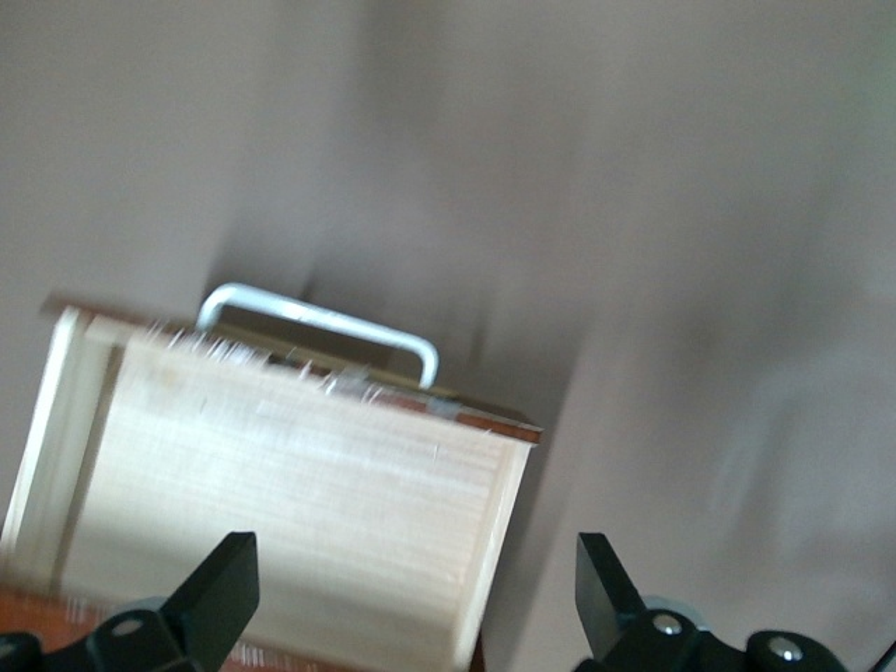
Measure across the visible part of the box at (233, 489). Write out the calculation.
True size ≈ 32.2 cm
Edge pixels: (29, 437), (496, 557)
Size in pixels = √((496 - 29)² + (557 - 437)²) = 482 px
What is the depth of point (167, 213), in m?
0.50
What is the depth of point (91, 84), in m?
0.49
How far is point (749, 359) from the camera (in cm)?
52.7
